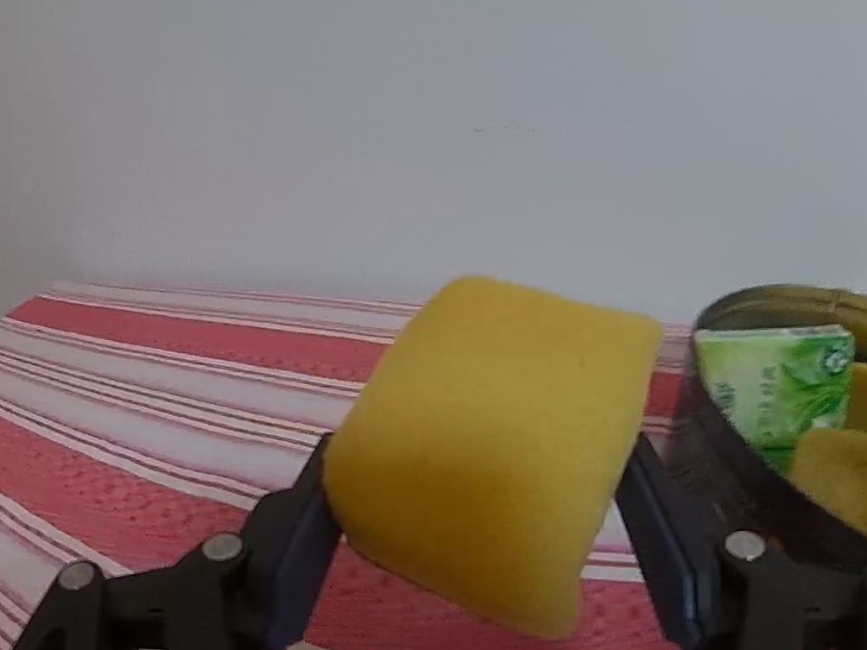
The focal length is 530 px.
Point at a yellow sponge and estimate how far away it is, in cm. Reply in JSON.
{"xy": [499, 454], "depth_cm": 9.1}
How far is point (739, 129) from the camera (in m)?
0.39
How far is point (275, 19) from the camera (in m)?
0.39
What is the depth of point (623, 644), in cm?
18.6
